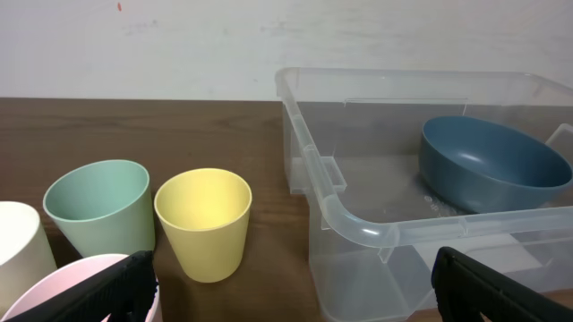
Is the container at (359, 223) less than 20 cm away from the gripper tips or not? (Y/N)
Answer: Y
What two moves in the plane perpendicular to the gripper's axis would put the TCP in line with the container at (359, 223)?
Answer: right 3.9 cm, then down 2.7 cm
